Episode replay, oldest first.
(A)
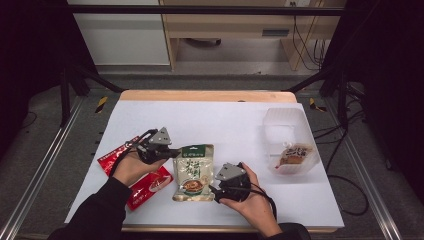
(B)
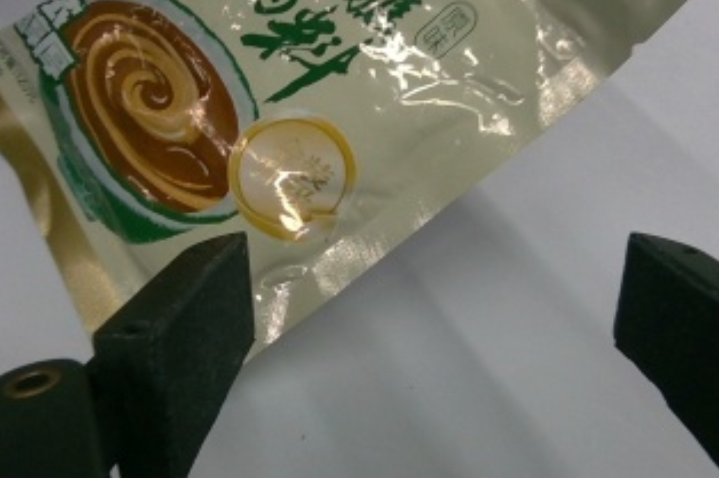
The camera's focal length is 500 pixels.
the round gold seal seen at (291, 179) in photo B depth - 12 centimeters
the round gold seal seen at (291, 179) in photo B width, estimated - 3 centimeters
